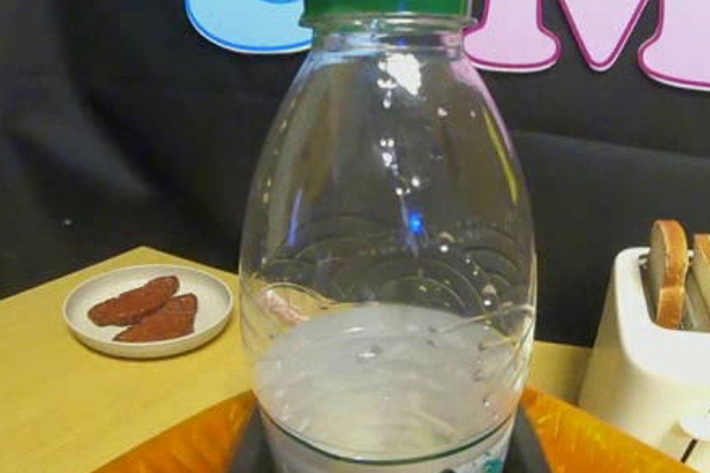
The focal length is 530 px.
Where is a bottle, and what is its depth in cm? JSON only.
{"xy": [389, 253], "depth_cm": 9.1}
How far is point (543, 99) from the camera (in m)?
0.551
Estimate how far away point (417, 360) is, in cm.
9.2
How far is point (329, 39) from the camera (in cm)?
9.6
